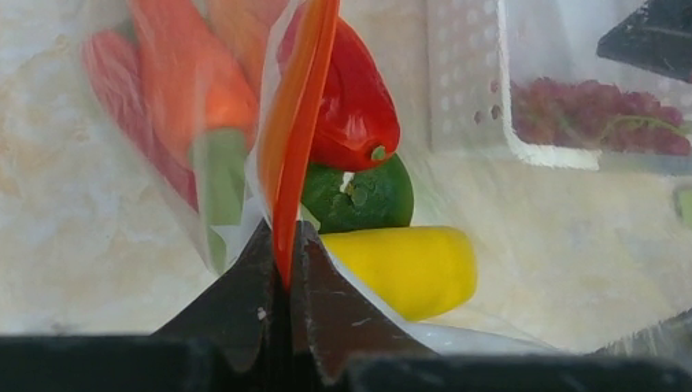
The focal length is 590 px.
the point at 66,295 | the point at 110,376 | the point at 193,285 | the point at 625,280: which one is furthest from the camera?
the point at 625,280

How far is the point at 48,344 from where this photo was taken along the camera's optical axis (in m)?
0.033

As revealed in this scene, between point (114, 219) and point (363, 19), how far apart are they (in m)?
0.199

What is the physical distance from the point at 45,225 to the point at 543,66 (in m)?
0.347

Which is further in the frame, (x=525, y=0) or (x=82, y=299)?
(x=525, y=0)

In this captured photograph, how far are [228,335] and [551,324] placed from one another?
390 mm

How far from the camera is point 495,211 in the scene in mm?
415

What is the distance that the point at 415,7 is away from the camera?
15.68 inches

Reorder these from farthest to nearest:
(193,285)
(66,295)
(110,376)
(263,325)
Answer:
1. (193,285)
2. (66,295)
3. (263,325)
4. (110,376)

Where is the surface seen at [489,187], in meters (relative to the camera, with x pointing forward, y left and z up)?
(0.414, -0.096, 0.007)

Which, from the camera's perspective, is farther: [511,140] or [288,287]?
[511,140]

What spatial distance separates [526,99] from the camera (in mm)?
424

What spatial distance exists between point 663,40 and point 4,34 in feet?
1.230

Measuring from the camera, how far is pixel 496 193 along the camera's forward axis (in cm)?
41.6

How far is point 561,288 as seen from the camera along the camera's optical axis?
435 millimetres

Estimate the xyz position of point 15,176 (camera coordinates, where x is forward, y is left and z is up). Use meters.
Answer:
(0.287, 0.170, 0.010)

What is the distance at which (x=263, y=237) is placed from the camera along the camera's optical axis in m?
0.125

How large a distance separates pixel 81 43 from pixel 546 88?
0.313m

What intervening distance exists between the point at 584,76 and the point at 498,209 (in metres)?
0.125

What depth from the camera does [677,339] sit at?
18.66 inches

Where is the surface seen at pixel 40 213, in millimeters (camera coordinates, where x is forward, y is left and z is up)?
(292, 158, -9)

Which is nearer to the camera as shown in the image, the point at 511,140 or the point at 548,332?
the point at 511,140

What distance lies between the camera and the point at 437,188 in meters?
0.397
